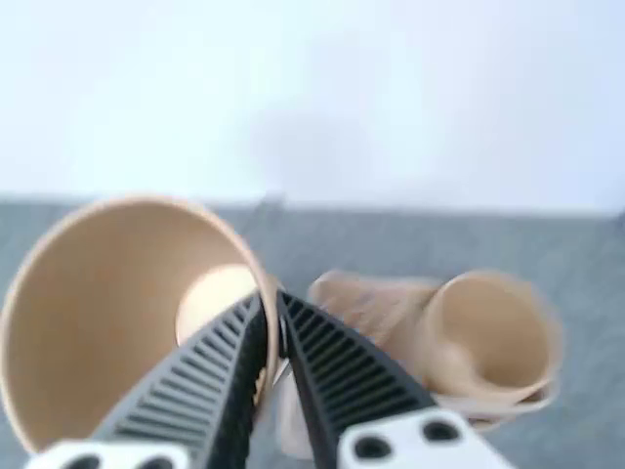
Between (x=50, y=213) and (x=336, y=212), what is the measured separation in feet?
1.06

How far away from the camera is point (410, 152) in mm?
494

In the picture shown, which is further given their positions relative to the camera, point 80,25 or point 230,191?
point 230,191

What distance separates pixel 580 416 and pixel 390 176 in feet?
1.06

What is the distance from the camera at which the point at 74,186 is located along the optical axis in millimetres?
498

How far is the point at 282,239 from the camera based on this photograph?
513mm

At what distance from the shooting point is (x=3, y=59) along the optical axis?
0.38 metres

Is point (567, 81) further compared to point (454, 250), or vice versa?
point (454, 250)

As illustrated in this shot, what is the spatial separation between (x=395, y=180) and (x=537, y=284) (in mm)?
224

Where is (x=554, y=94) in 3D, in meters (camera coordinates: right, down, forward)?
(0.244, -0.142, 0.444)

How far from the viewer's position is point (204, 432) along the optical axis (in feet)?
0.26

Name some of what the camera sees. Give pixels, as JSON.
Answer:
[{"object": "paper cup", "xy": [118, 323]}]

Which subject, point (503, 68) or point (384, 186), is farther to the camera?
point (384, 186)

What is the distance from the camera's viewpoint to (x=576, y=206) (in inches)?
23.11

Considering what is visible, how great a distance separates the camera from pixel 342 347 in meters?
0.10

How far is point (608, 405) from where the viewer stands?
468 millimetres

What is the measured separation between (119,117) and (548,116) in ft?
1.44

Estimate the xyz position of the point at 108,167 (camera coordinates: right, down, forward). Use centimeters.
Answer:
(-22.1, -7.4, 48.4)
